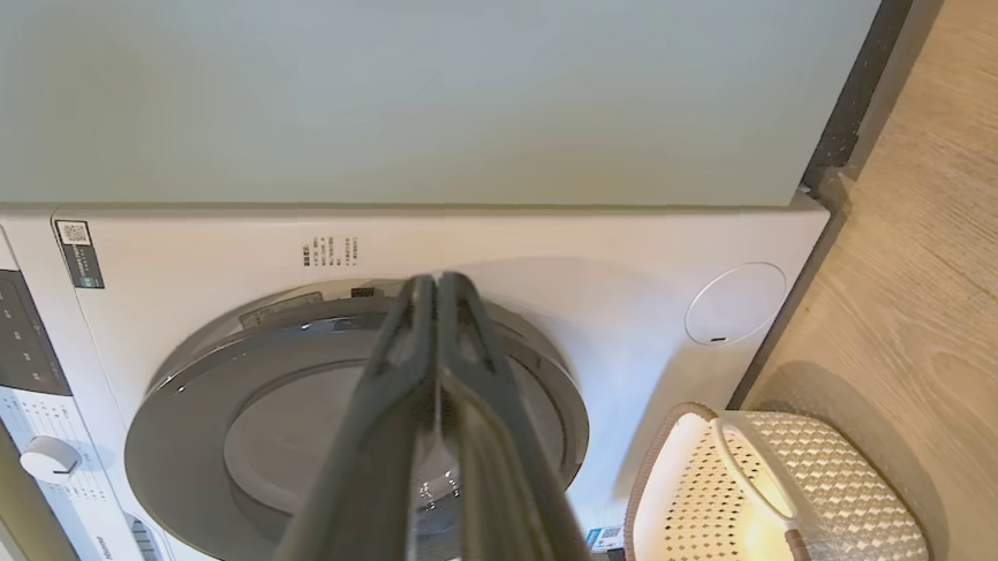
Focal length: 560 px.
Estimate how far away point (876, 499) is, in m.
0.46
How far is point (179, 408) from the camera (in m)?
0.51
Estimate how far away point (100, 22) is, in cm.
34.9
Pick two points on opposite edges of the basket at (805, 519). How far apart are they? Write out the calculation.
Actual size ≈ 30.3 cm
Edges: (627, 519), (914, 519)
Apparent size = 914 − 627 = 287 px
